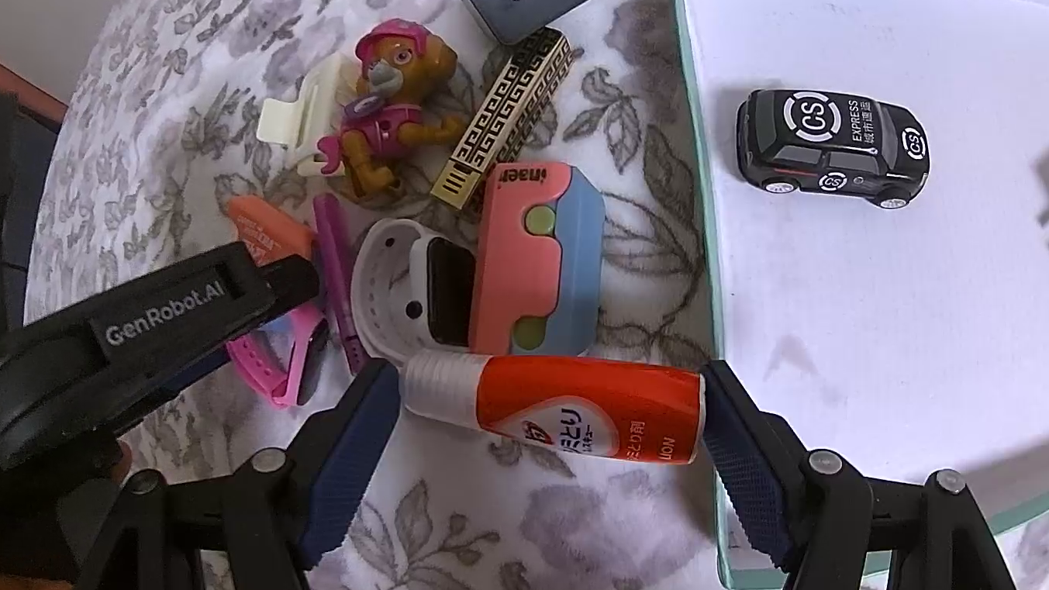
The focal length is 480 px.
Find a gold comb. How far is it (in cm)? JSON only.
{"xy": [509, 116], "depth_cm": 16.5}
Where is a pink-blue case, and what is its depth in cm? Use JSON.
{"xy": [541, 263], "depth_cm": 14.9}
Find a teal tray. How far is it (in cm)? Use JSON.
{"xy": [688, 78], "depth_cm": 13.8}
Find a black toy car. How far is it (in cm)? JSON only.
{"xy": [831, 148], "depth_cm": 12.0}
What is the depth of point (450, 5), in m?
0.212
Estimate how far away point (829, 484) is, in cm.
6.1
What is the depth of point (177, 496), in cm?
5.7
